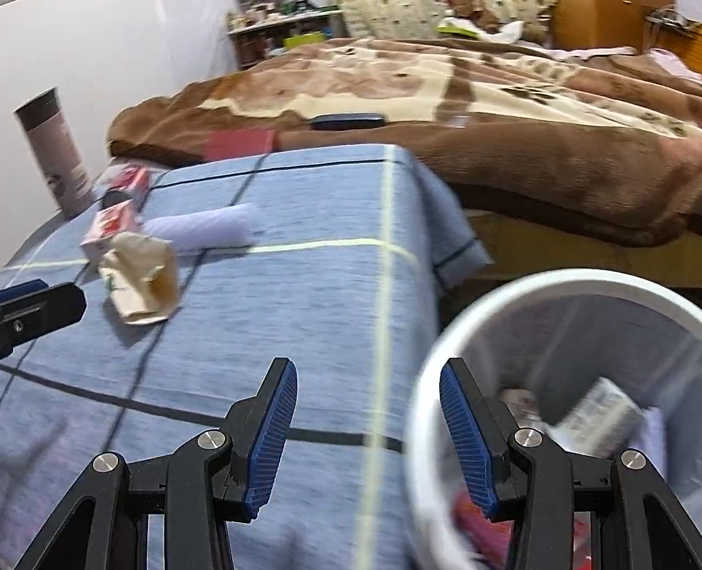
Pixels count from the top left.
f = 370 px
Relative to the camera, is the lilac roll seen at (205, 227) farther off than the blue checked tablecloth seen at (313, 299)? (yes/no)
Yes.
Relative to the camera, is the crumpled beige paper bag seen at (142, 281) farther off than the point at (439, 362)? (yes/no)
Yes.
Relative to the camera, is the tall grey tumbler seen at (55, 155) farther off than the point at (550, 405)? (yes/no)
Yes.
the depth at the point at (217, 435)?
It's 7.9 cm away.
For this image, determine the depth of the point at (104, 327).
Approximately 25.4 cm.
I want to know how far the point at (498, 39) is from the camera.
Somewhere near 168.1 cm.
